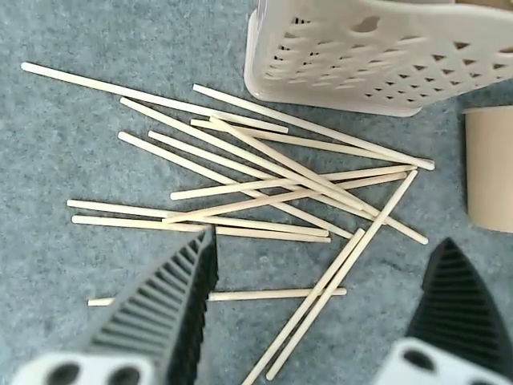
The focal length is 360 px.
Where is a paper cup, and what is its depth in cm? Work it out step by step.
Location: (489, 124)
Opposite edges: (488, 107), (488, 228)
Size in pixels = 228 − 107 = 121 px
Real size ≈ 8.2 cm
Distance = focal length × real size ÷ size in pixels = 360 × 8.2 ÷ 121 = 24.4 cm
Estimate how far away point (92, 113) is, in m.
0.242
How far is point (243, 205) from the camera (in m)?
0.252
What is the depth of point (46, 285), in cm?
25.3
